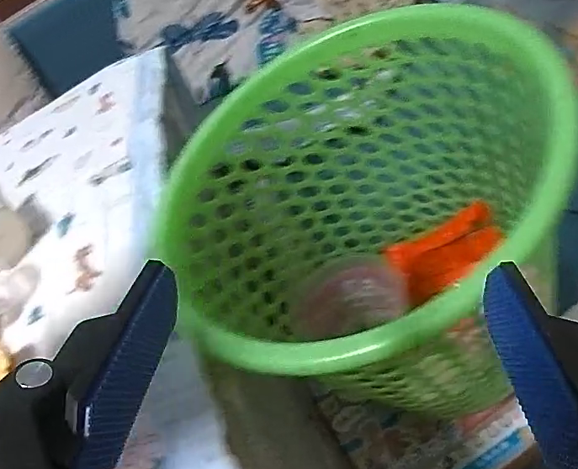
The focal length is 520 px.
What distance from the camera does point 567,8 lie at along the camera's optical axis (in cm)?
54.2

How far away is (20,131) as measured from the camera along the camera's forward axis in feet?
2.11

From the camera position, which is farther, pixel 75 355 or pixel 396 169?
pixel 396 169

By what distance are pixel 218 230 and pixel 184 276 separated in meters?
0.07

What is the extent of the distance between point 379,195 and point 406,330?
0.924 ft

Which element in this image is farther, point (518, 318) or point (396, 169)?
point (396, 169)

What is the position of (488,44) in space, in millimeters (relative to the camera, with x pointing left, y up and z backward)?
(-129, 120, -300)

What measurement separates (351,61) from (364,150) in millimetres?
85

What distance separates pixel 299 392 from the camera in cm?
41.5

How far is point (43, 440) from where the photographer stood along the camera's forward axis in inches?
2.79

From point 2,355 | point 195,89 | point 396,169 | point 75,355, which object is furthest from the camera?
point 195,89

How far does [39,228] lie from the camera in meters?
0.43

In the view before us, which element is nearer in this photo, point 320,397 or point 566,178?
point 566,178

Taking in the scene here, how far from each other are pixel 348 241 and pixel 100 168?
9.57 inches

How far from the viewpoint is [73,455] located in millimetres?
74

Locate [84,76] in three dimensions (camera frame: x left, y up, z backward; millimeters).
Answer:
(573, 414, -1308)

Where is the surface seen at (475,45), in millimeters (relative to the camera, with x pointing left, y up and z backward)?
(-125, 123, -313)

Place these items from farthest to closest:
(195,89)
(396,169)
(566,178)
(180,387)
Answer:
(195,89), (396,169), (180,387), (566,178)

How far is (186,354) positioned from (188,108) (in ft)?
1.52

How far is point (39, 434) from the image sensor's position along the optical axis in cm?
7.1

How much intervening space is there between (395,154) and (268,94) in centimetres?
12.6

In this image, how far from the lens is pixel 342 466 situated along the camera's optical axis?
399mm

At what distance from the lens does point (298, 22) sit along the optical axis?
1.09 meters
